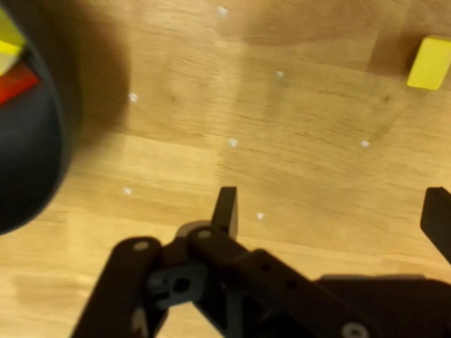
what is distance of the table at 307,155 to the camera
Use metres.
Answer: It's 0.254 metres away.
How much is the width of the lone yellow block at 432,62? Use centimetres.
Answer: Around 2.3 centimetres across.
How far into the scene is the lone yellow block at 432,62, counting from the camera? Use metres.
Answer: Looks like 0.202 metres.
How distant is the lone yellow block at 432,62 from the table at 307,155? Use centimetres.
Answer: approx 10.0 centimetres
